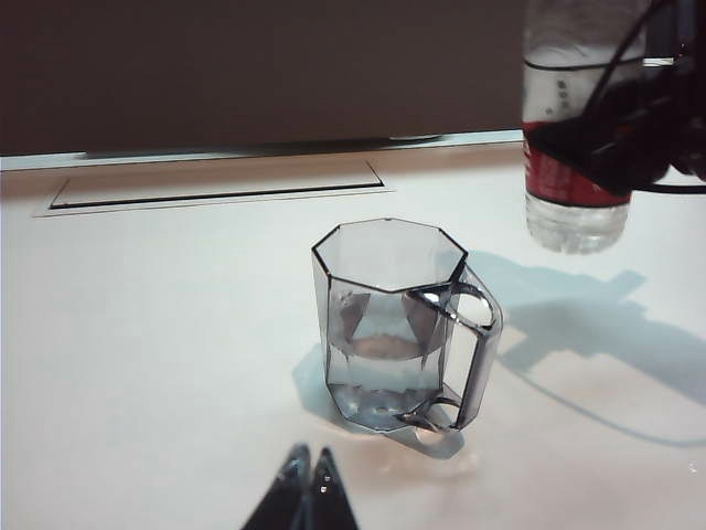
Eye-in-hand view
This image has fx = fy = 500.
Relative to my fingers, the mug at (391,326) is on my right.
The picture puts the mug at (391,326) at a depth of 25.4 cm.
